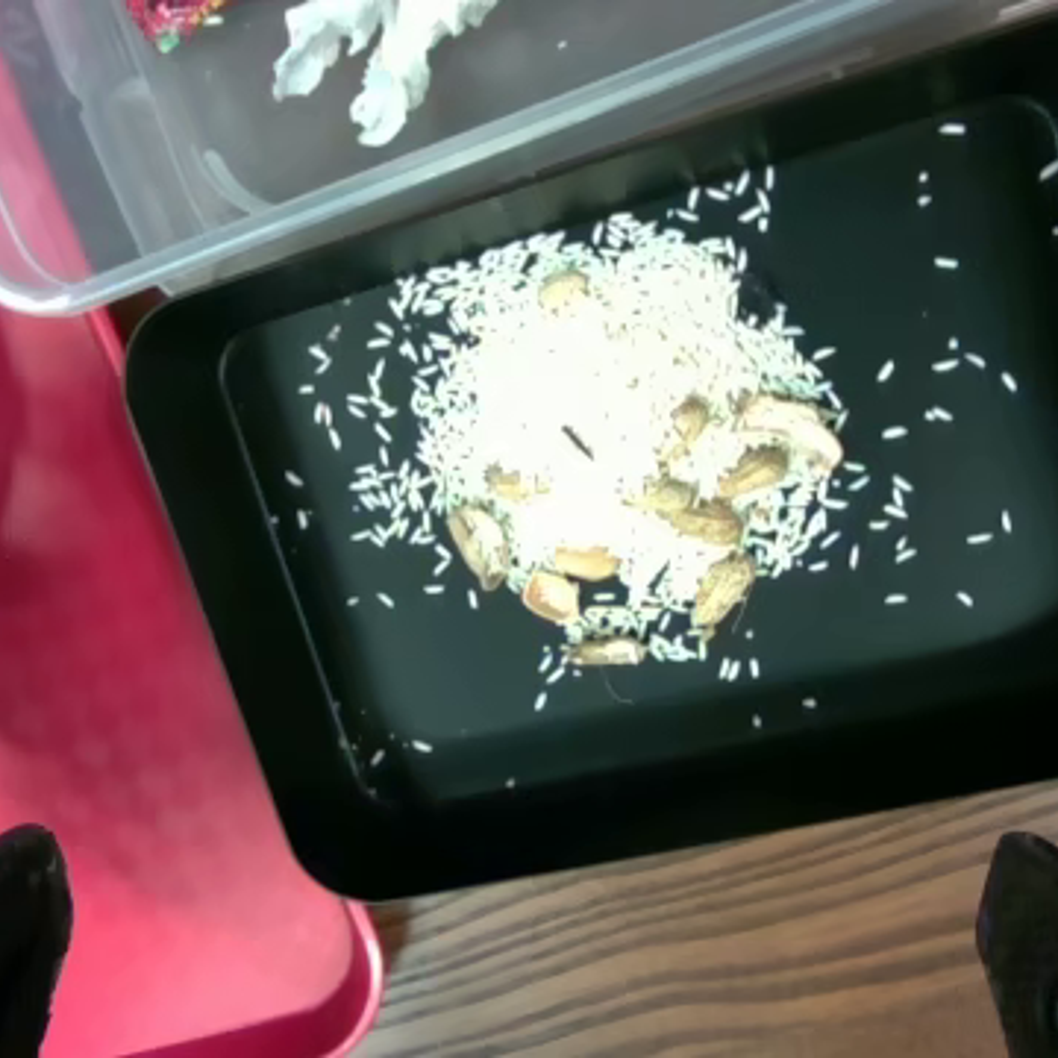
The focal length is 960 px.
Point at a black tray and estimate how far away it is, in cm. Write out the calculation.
Pixel: (927, 700)
Edges: (625, 152), (828, 818)
Apparent span = √((828 - 625)² + (818 - 152)²) = 696 px
Physical span ≈ 19.5 cm
Depth = focal length × physical span / apparent span = 960 × 19.5 / 696 = 26.9 cm
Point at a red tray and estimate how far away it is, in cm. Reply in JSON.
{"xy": [83, 739], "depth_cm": 33.1}
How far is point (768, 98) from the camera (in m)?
0.235
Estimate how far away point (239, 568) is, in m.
0.288
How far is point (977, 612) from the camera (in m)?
0.280
